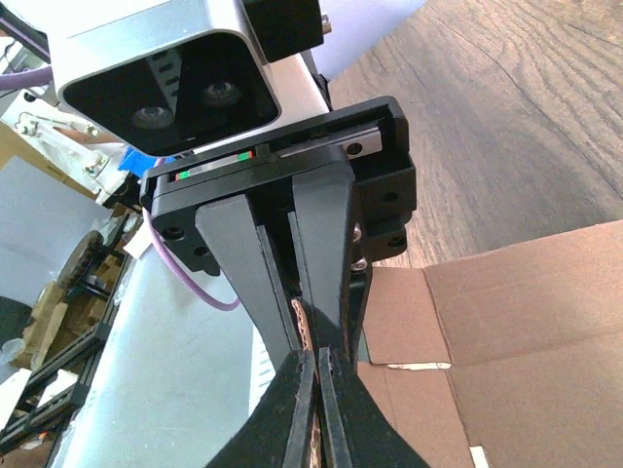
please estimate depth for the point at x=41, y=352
Approximately 261.9 cm.
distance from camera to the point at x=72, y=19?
Approximately 7.6 cm.
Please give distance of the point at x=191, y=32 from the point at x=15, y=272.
Approximately 366.3 cm.
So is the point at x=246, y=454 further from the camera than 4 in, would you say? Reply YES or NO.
NO.
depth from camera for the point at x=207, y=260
Approximately 16.2 cm.
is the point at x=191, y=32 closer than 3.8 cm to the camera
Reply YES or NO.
NO.
